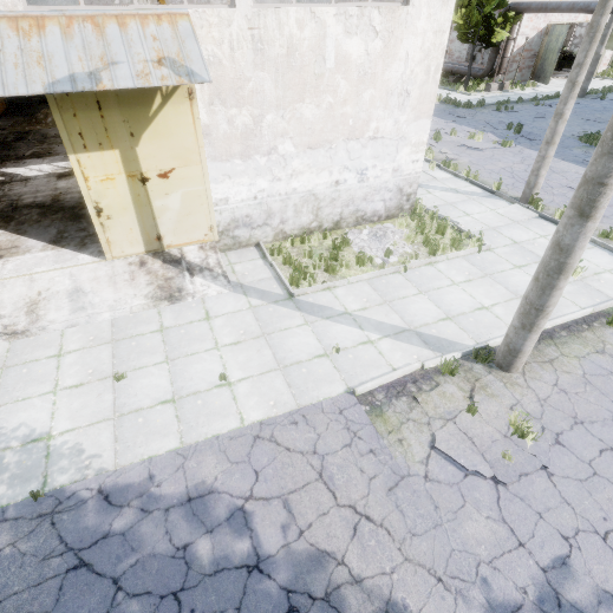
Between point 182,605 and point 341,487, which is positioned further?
point 341,487

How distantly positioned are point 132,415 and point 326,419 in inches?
131

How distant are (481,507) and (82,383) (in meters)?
6.94

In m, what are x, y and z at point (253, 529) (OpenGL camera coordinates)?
(-0.72, -2.99, -5.01)

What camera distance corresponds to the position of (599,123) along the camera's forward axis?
22.1 m

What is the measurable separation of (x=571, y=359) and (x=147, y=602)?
813 centimetres

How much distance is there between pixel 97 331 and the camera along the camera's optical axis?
8014mm

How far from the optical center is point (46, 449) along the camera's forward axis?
585 cm

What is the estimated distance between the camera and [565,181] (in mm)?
15039

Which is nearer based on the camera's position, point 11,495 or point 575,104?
point 11,495

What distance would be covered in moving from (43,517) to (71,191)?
11444 mm

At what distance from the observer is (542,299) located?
6.22m

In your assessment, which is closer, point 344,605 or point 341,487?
point 344,605

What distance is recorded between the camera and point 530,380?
7.12 metres

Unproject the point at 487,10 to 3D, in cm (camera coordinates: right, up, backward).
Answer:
(1300, 2138, -2795)

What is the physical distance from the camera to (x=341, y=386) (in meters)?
6.94

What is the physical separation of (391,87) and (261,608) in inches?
432

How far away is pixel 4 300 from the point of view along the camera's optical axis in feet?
27.5

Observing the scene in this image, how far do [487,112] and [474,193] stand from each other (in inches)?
545

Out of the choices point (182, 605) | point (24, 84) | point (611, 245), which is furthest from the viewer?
point (611, 245)

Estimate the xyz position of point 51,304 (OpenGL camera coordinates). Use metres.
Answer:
(-5.83, 0.05, -8.44)

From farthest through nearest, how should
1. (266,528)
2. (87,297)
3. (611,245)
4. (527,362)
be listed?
(611,245), (87,297), (527,362), (266,528)

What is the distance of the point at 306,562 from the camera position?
4.73m
